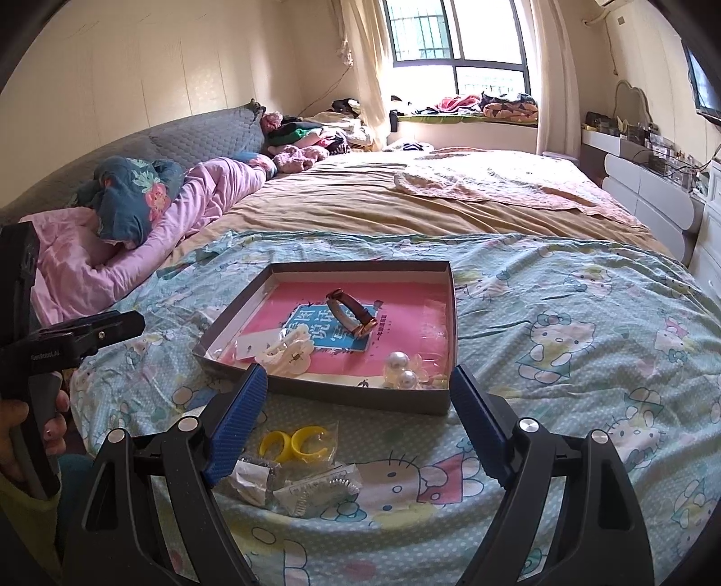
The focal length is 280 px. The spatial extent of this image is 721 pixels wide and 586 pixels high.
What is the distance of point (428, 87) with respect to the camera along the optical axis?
2466mm

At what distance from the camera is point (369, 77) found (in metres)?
2.020

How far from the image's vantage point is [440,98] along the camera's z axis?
241.5 centimetres

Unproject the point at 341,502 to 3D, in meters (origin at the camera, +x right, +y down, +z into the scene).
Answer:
(-0.014, 0.168, 0.179)

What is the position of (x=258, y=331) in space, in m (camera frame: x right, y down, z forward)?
(-0.134, 0.047, 0.354)

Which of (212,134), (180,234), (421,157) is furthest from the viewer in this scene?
(212,134)

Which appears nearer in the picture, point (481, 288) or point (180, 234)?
point (481, 288)

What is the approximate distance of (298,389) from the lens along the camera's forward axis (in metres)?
0.261

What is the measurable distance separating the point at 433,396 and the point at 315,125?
91.84 inches

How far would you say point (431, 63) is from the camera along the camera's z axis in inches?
89.89

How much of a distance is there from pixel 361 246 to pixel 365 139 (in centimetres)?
204.2

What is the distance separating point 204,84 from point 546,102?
2.931 m

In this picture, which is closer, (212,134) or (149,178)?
(149,178)

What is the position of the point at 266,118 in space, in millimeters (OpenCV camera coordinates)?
(-763, -1486, 1869)

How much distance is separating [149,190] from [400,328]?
0.778 meters

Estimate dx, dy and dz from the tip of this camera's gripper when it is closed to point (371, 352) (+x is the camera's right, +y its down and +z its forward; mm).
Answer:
(14, 28, 186)

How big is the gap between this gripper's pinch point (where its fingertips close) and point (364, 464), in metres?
0.137

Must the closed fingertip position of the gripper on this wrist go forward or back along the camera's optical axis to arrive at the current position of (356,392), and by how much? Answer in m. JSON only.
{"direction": "forward", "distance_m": 0.110}

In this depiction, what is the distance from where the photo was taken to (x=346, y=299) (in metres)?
0.321

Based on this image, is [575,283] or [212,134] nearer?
[575,283]

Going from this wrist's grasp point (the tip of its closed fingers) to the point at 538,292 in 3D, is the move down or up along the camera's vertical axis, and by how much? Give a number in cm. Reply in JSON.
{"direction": "up", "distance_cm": 4.2}

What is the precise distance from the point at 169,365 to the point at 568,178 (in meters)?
1.394

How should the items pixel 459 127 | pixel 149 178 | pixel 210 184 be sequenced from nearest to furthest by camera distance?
pixel 149 178 < pixel 210 184 < pixel 459 127

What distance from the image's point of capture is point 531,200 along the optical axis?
0.638 m

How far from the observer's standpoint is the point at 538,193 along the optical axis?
67.9cm

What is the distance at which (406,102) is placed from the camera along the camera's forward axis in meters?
2.539

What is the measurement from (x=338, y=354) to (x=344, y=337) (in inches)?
1.11
